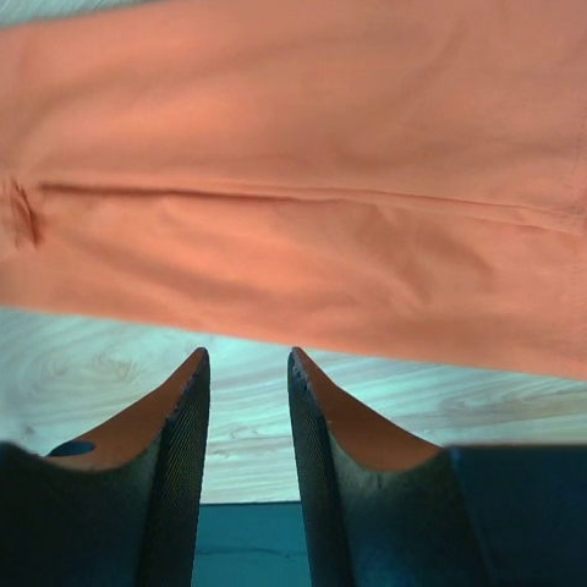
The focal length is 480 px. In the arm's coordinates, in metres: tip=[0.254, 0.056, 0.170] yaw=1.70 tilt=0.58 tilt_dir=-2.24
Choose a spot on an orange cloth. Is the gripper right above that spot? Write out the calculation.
Orange cloth: pixel (387, 177)
Going straight down, the gripper lands at: (362, 218)
Gap right in the image ≈ 0.011 m
Gap up in the image ≈ 0.025 m
Image right, in the arm's axes = (cos(yaw), sin(yaw)) = (cos(1.70), sin(1.70)) = (-0.129, 0.992)
Image up, in the arm's axes = (-sin(yaw), cos(yaw)) = (-0.992, -0.129)
Move = gap right × image right + gap up × image up = 0.011 × (-0.129, 0.992) + 0.025 × (-0.992, -0.129) = (-0.026, 0.008) m
New position = tip + move = (0.254, 0.056) + (-0.026, 0.008) = (0.228, 0.064) m
Length of the move = √((-0.026)² + 0.008²) = 0.027 m
Lined up (within 0.02 m)? 0.027 ≥ 0.02, so no
